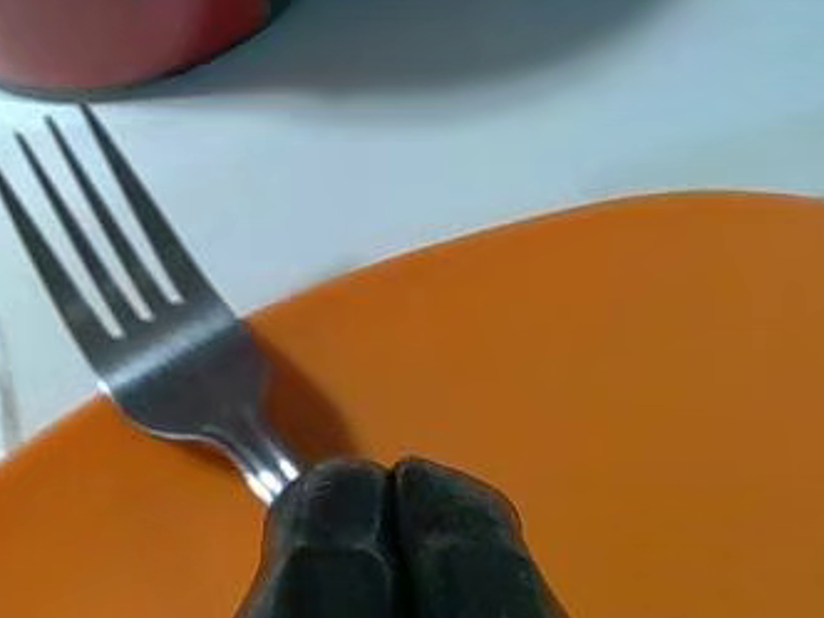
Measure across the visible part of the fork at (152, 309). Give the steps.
Real span: about 2.7 cm
Endpoints: (85, 358), (202, 274)
Span in pixels = sqrt((202 - 85)^2 + (358 - 274)^2) = 144 px
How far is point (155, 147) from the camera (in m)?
0.229
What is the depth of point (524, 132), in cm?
21.1
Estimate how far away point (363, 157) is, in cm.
21.5
